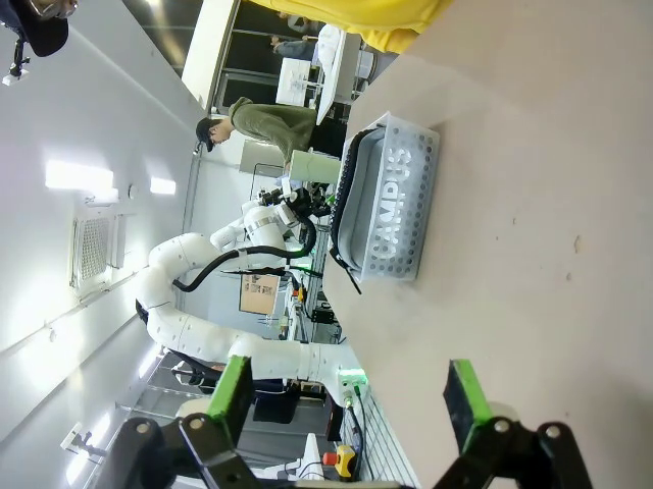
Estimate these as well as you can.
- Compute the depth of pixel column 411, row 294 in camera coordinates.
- The distance from the camera to pixel column 411, row 294 is 54.2 centimetres.
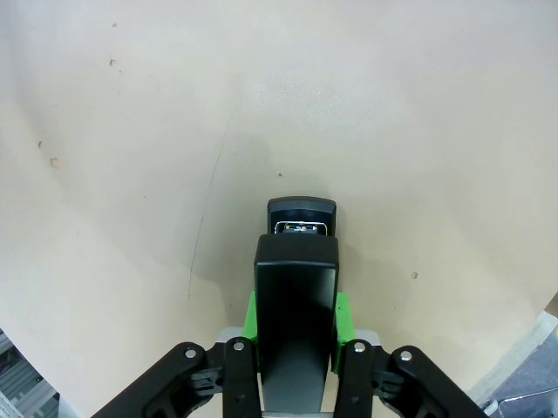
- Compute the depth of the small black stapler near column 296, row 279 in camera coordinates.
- The distance from the camera to the small black stapler near column 296, row 279 is 10.2 centimetres.
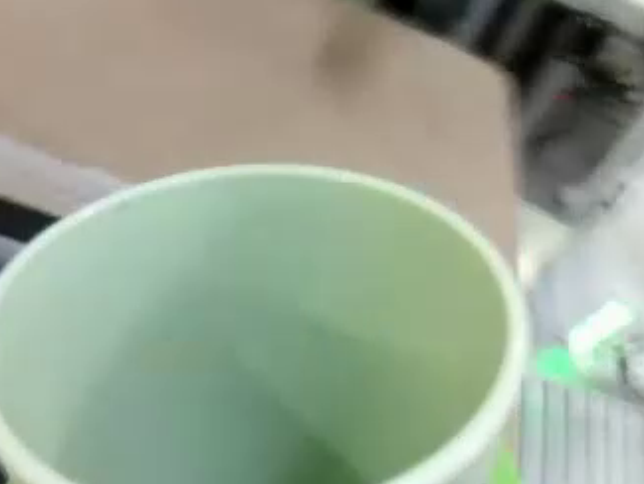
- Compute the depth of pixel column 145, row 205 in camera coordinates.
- The distance from the camera to pixel column 145, row 205 is 11.7 centimetres.
